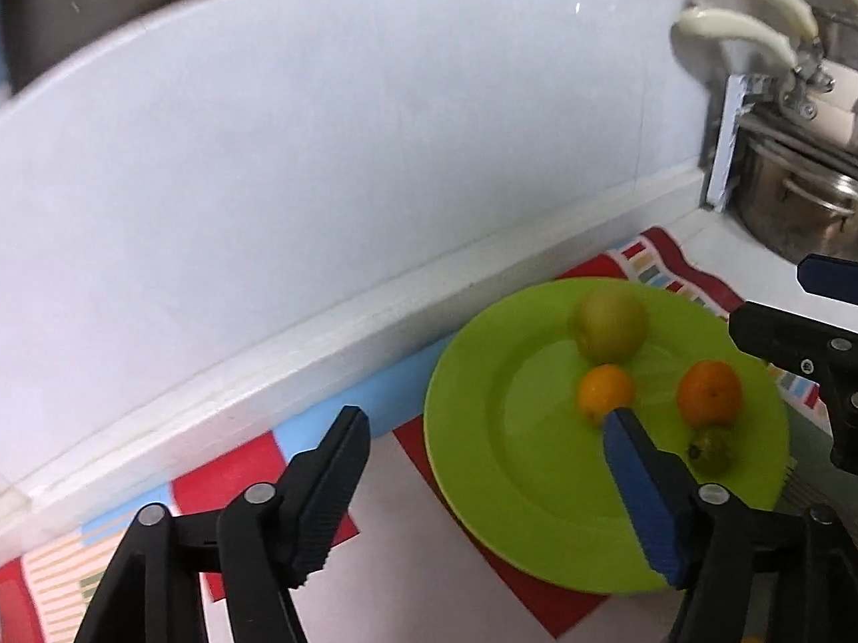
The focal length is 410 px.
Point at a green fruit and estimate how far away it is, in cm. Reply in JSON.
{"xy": [611, 321], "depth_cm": 24.2}
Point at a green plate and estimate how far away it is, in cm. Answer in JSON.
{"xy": [518, 466], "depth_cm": 20.9}
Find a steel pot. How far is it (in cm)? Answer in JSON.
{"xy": [803, 208], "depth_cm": 30.4}
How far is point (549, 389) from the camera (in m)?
0.248
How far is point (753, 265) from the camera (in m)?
0.347
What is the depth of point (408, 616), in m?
0.153
